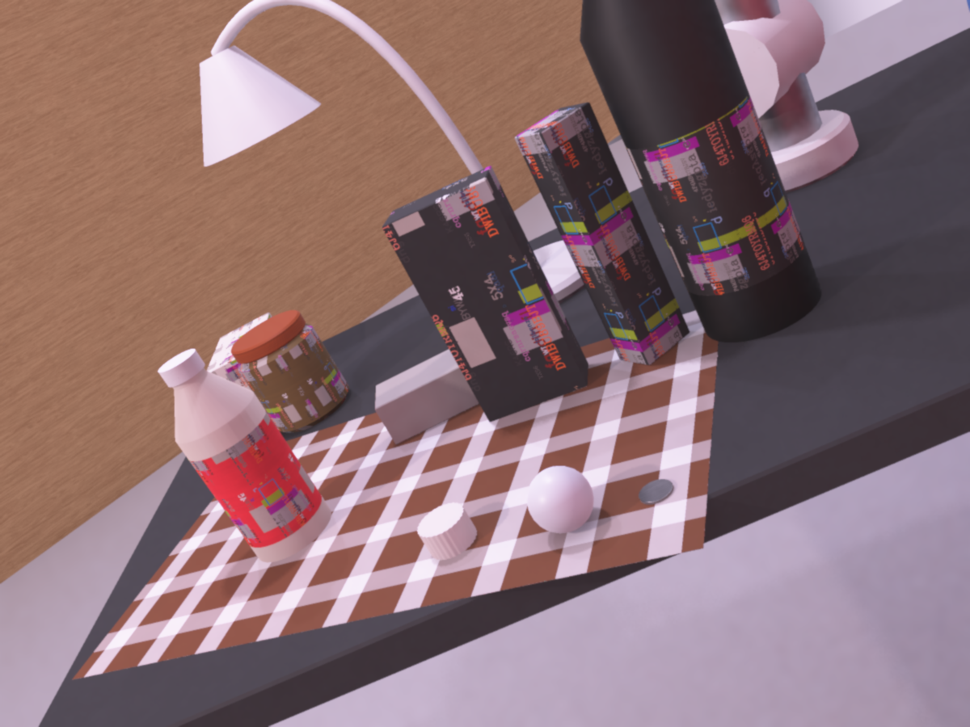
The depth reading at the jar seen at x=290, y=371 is 0.898 m.
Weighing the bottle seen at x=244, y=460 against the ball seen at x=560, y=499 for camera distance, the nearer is the ball.
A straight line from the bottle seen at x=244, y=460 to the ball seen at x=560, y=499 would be 0.256 m long.
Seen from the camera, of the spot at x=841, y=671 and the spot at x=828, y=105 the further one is the spot at x=841, y=671.
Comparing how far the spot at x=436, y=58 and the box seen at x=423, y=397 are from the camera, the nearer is the box seen at x=423, y=397.
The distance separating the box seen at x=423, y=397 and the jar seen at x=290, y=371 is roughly 0.181 m.
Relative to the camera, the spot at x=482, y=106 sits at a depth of 4.711 m.
